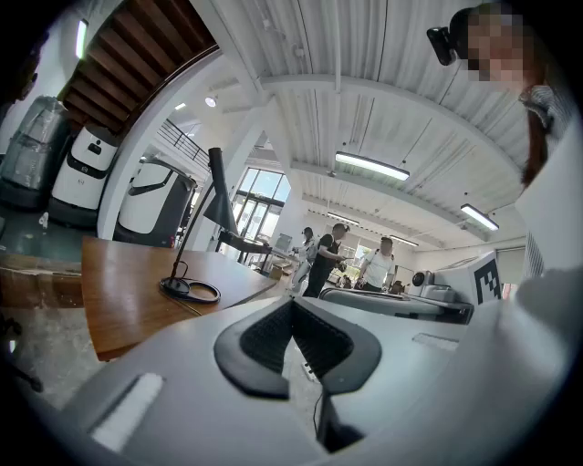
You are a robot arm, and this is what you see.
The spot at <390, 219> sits 12.9 feet from the camera.
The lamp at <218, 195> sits 1.4 feet from the camera.
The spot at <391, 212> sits 11.4 feet from the camera.
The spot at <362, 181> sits 8.6 feet from the camera.
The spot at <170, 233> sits 4.5 feet from the camera.
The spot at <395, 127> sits 4.2 feet from the camera.
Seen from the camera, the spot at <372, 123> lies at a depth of 4.6 feet.
